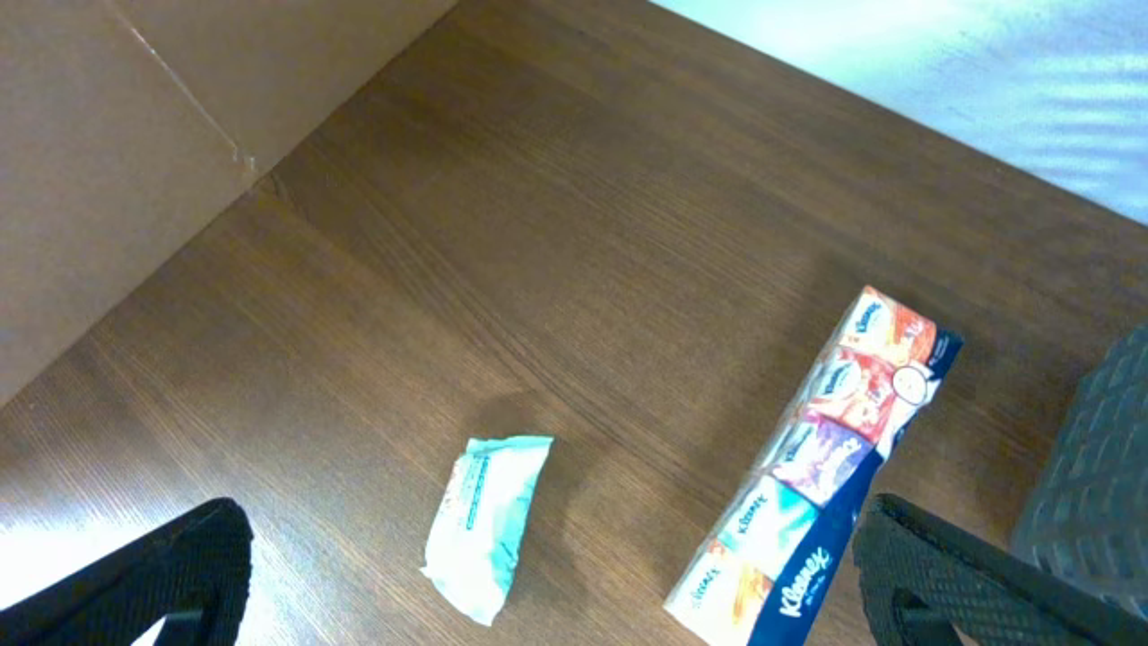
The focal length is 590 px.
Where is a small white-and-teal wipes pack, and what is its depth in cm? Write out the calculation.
Pixel: (479, 521)
Endpoints: (456, 608), (503, 440)
Apparent size = sqrt((503 - 456)**2 + (608 - 440)**2) = 174 px
True size ~ 11.2 cm
Depth = focal length * true size / apparent size = 590 * 11.2 / 174 = 38.0 cm
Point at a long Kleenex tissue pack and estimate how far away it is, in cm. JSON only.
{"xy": [747, 594], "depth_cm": 34.7}
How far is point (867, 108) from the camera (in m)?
0.559
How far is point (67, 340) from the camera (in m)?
0.512
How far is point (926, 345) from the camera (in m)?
0.397
